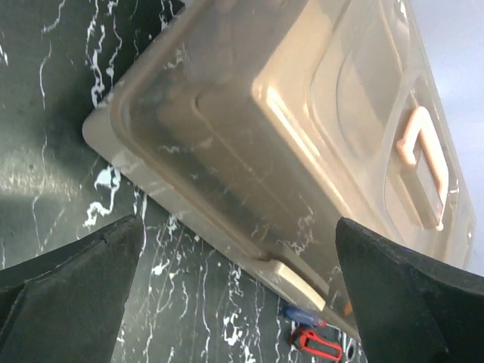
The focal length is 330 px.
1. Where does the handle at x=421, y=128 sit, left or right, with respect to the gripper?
To bring the tool in line with the handle at x=421, y=128, nudge it right.
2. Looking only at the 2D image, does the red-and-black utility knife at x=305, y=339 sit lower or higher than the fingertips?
The red-and-black utility knife at x=305, y=339 is lower in the 2D image.
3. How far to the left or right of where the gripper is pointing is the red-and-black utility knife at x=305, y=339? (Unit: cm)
With respect to the gripper tips, the lateral displacement of the red-and-black utility knife at x=305, y=339 is 10.0 centimeters to the right.
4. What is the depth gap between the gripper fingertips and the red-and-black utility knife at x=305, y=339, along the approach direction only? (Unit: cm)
Moving straight along its axis, the tool tip reaches the level of the red-and-black utility knife at x=305, y=339 after 5.5 centimeters.
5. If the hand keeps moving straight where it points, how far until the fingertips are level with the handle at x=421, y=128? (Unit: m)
Ignoring sideways offset, the handle at x=421, y=128 is ahead of the fingertips along the tool axis by 0.123 meters.
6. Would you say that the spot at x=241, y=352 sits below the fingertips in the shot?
Yes.
